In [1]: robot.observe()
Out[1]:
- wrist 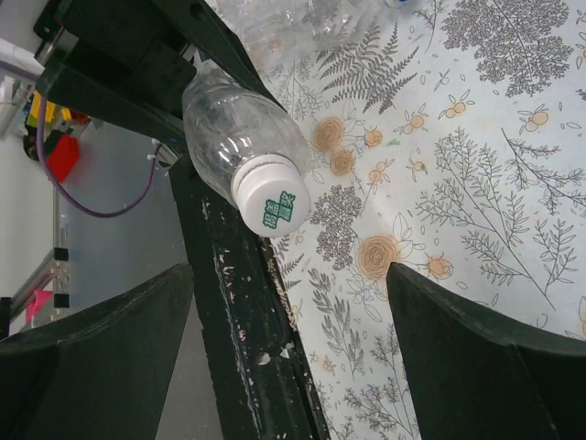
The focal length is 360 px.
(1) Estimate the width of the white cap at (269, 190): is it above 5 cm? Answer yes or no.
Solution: No
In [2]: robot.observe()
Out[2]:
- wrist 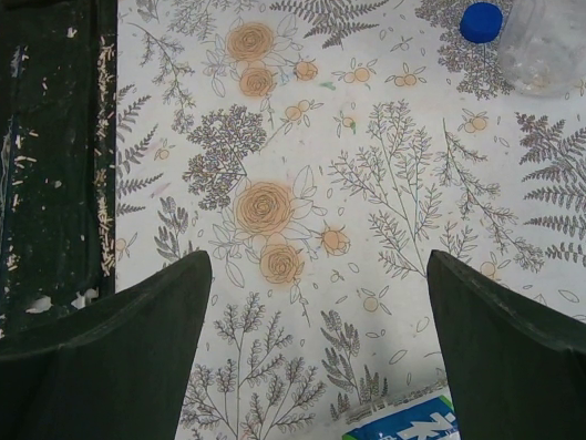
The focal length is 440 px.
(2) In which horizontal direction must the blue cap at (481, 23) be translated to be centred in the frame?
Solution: left
